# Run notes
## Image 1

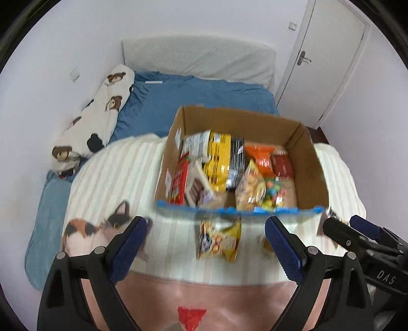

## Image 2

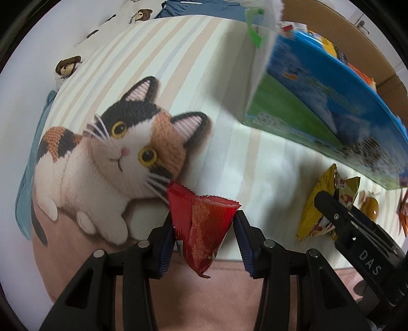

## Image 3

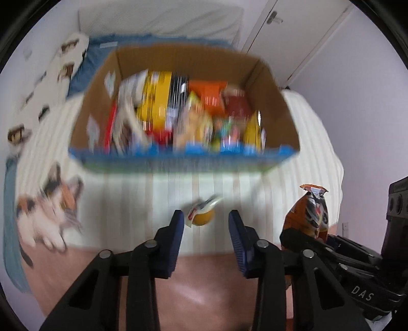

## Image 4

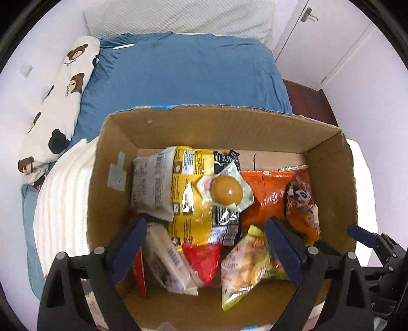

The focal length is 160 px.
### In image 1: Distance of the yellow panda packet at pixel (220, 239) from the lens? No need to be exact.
That's 28 cm.

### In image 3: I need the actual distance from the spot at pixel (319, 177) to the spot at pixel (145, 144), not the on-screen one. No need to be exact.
Somewhere around 41 cm.

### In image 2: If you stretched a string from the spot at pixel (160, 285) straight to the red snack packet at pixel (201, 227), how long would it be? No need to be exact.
I get 11 cm.

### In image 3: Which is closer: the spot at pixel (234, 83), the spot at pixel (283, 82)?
It looks like the spot at pixel (234, 83) is nearer.

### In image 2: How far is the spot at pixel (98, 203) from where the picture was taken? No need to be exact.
13 cm, roughly.

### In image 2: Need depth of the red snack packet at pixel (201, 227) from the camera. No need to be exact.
9 cm from the camera.

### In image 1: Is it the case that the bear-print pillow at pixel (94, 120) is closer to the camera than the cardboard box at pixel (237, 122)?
nope

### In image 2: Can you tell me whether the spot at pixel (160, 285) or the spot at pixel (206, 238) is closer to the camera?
I'd say the spot at pixel (206, 238).

